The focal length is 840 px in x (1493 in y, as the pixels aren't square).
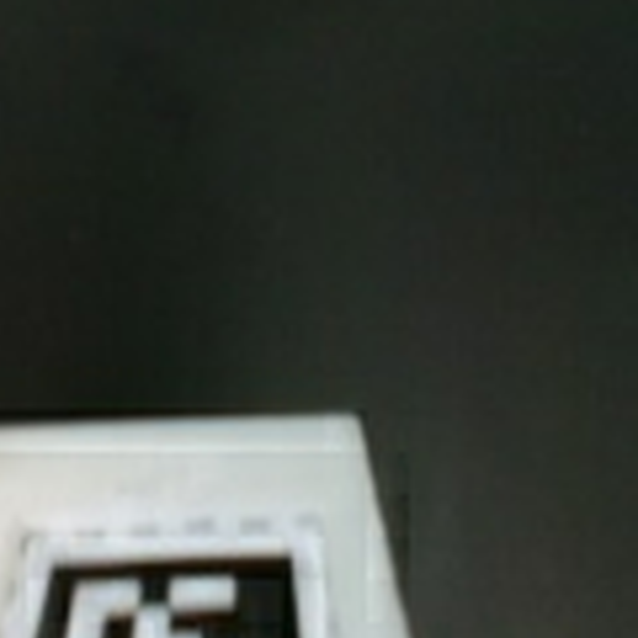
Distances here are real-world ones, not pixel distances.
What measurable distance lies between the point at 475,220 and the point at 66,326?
0.224 ft

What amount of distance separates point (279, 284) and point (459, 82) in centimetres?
3.4

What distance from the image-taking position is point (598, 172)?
0.142 metres

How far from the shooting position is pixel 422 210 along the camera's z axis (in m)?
0.140

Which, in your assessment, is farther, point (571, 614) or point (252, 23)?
point (571, 614)

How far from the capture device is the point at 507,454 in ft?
0.489

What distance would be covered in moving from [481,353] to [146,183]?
59mm

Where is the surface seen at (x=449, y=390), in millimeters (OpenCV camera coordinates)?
(22, 7, 146)

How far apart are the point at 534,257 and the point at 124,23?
0.070m

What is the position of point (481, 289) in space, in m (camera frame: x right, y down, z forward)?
(0.027, -0.003, 0.144)

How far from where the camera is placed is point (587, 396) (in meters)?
0.149

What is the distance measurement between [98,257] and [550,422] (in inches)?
3.10

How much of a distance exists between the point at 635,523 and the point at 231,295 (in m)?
0.076

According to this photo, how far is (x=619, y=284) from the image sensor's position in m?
0.146

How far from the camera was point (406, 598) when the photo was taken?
0.152 m

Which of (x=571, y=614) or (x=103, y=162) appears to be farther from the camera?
(x=571, y=614)

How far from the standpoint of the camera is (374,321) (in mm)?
142

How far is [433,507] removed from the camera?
0.149 m

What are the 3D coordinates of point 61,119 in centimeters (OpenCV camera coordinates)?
(-4.1, -1.8, 13.0)

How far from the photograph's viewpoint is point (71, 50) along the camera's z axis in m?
0.129
